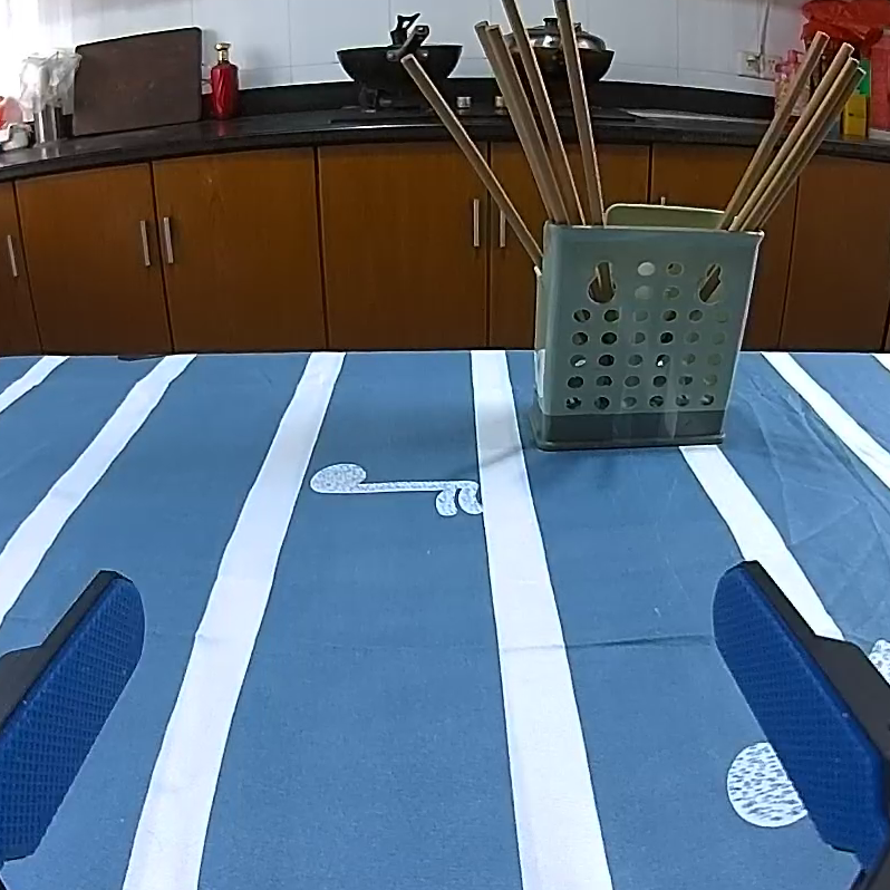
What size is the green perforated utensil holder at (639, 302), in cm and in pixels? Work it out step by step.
True span ≈ 15.7 cm
Edges: (642, 445), (651, 206)
Span in pixels = √((651 - 642)² + (445 - 206)²) = 239 px
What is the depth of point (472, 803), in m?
0.203
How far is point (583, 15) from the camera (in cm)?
184.6
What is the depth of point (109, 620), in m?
0.097
